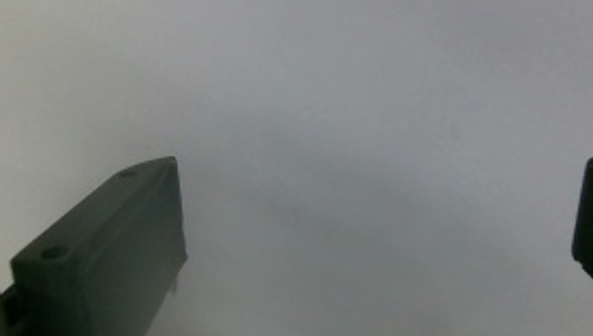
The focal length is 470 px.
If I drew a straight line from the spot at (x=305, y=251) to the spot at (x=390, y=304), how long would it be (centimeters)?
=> ~5 cm.
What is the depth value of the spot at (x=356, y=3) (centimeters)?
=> ~21 cm.
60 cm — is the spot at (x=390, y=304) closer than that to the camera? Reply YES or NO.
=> YES.
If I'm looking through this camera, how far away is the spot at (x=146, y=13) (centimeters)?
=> ~21 cm.
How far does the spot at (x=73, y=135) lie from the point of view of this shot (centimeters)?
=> ~22 cm.
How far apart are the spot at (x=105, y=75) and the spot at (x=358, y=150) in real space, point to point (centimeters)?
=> ~12 cm.
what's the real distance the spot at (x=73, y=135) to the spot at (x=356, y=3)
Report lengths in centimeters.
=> ~14 cm.
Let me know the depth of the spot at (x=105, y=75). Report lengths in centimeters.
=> ~21 cm.
